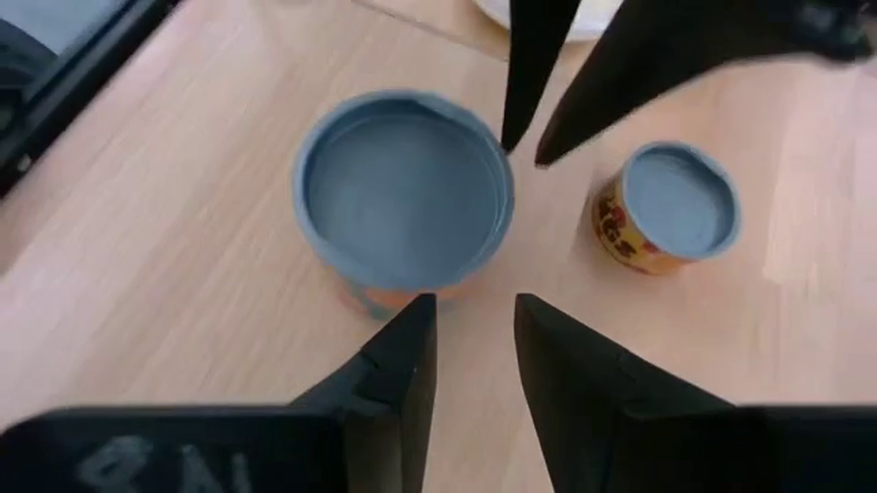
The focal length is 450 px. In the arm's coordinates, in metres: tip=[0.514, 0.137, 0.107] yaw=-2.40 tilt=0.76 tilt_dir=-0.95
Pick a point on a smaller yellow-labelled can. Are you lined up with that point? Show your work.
Smaller yellow-labelled can: pixel (669, 206)
Where the gripper would land, going straight down: (446, 361)
Gap right in the image ~ 0.120 m
Gap up in the image ~ 0.084 m
Image right, in the arm's axes = (cos(yaw), sin(yaw)) = (cos(-2.40), sin(-2.40)) = (-0.737, -0.675)
Image up, in the arm's axes = (-sin(yaw), cos(yaw)) = (0.675, -0.737)
Move = gap right * image right + gap up * image up = 0.120 * (-0.737, -0.675) + 0.084 * (0.675, -0.737) = (-0.032, -0.143) m
Goal = tip + move = (0.514, 0.137) + (-0.032, -0.143) = (0.482, -0.006) m
Distance to move = sqrt((-0.032)**2 + (-0.143)**2) = 0.147 m
Lined up (within 0.02 m)? 0.147 >= 0.02, so no
